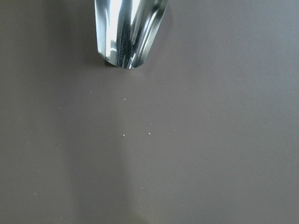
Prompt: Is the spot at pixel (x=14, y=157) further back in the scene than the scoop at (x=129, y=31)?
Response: Yep.

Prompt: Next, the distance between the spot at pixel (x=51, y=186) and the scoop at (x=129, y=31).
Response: Around 10.6 inches.

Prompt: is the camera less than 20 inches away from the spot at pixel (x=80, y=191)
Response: Yep.

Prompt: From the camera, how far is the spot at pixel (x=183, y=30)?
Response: Around 12.4 inches.

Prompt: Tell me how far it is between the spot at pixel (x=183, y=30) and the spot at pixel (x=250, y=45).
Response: Around 3.9 inches.

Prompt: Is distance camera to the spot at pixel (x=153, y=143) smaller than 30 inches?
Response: Yep.

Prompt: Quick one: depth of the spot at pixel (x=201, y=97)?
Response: Around 12.7 inches.

